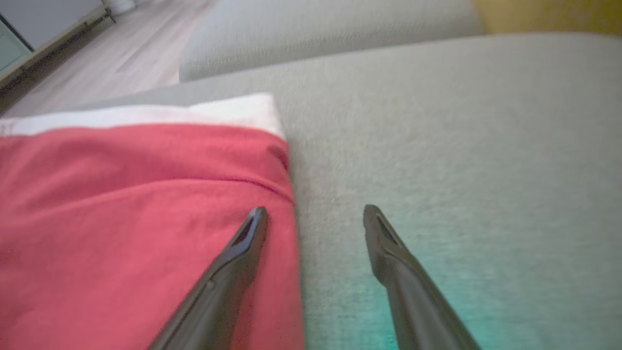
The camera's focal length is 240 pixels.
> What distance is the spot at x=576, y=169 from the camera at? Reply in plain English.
The camera sees the spot at x=576, y=169 at a depth of 12.5 centimetres.
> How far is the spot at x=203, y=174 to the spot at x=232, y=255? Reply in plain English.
Taking depth into account, the spot at x=203, y=174 and the spot at x=232, y=255 are 4.6 centimetres apart.
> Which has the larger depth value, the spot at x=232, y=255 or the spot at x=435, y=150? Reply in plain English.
When the spot at x=232, y=255 and the spot at x=435, y=150 are compared by camera distance, the farther is the spot at x=435, y=150.
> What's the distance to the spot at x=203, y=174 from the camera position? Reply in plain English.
Relative to the camera, the spot at x=203, y=174 sits at a depth of 10.8 centimetres.
